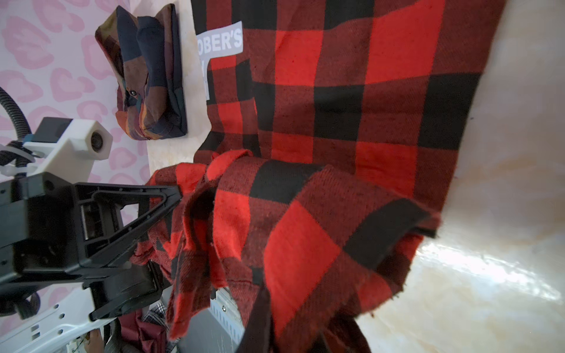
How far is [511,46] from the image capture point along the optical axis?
0.100 metres

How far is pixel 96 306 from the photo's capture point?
0.965ft

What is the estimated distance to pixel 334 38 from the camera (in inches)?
5.65

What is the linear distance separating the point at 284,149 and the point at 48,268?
0.195 m

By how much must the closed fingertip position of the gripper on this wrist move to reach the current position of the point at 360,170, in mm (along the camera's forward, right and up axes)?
(58, 62, 55)

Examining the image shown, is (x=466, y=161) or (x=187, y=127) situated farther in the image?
(x=187, y=127)

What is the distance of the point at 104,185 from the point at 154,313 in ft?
1.983

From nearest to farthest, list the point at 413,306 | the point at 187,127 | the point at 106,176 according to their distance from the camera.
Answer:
the point at 413,306, the point at 187,127, the point at 106,176

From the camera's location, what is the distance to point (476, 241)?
0.392ft

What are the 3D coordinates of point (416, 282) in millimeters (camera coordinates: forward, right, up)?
(145, 99, -73)

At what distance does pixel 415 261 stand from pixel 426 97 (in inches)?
4.16

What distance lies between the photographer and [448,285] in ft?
0.433

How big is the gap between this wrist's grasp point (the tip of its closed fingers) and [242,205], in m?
0.043

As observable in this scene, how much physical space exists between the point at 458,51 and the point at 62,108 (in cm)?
71.5

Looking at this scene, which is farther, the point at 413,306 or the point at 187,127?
the point at 187,127

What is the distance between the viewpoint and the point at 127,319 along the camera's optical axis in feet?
1.832

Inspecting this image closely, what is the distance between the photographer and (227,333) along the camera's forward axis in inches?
14.22

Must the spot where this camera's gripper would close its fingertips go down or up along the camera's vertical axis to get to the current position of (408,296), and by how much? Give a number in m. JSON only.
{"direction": "down", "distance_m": 0.035}

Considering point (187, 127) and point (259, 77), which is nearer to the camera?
point (259, 77)

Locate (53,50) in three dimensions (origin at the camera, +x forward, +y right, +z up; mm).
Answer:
(443, -508, 265)

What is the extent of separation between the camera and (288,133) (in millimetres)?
188

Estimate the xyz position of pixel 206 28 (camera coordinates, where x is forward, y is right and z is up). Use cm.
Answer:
(23.8, -8.9, 16.6)

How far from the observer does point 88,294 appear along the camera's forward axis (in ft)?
0.976

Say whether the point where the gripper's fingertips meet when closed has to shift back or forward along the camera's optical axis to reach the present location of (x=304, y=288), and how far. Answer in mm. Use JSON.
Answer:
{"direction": "back", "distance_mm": 25}

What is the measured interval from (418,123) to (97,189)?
256 millimetres

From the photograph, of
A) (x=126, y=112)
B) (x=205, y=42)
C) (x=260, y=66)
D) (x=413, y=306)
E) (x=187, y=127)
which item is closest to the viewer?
(x=413, y=306)

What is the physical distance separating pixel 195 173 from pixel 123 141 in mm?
524
